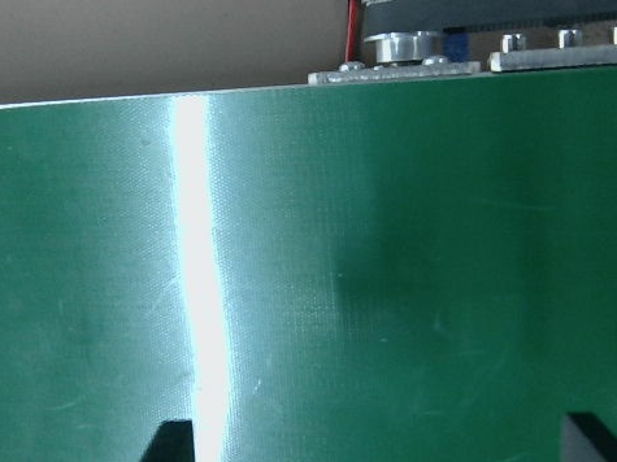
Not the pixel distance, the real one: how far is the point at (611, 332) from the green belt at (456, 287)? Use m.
Close to 0.045 m.
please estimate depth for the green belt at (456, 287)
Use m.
It's 0.178 m away.
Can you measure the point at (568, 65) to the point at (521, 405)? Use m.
Approximately 0.099 m.
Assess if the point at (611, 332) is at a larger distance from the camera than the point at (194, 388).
No.
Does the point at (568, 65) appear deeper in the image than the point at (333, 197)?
No.
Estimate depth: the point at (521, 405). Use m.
It's about 0.179 m away.
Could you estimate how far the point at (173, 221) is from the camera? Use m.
Roughly 0.198 m from the viewpoint.
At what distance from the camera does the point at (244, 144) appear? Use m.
Approximately 0.186 m.
